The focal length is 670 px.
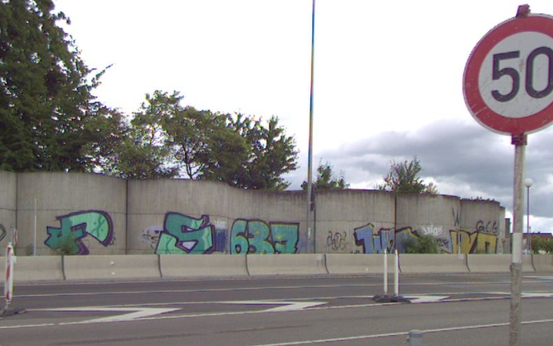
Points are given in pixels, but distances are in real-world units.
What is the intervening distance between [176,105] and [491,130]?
89.2 ft

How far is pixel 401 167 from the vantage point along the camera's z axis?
36.6m

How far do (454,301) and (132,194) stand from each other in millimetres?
16864

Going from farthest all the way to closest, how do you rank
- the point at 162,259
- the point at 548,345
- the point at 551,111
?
the point at 162,259 > the point at 548,345 > the point at 551,111

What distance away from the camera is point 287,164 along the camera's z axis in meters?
39.8

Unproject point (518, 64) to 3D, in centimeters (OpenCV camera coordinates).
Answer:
(122, -52, 367)

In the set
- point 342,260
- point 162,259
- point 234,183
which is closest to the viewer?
point 162,259

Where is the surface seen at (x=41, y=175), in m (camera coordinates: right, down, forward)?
(-9.67, 0.04, 26.69)

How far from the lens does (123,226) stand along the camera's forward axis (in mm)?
28990

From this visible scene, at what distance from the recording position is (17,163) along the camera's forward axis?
28.4m

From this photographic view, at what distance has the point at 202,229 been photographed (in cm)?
2932

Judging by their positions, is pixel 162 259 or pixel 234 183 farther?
pixel 234 183

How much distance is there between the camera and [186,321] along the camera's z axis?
11.2m

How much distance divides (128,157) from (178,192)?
2582mm

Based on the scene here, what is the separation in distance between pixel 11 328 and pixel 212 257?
14708 mm

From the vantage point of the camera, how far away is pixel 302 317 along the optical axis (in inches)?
488

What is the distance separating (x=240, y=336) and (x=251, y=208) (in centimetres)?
2396

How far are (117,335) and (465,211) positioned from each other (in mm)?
32068

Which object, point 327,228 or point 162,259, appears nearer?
point 162,259

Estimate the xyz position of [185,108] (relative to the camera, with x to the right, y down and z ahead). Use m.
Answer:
(-4.21, -2.83, 30.88)

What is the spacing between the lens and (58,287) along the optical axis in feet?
57.1

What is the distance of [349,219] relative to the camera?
33.2 m
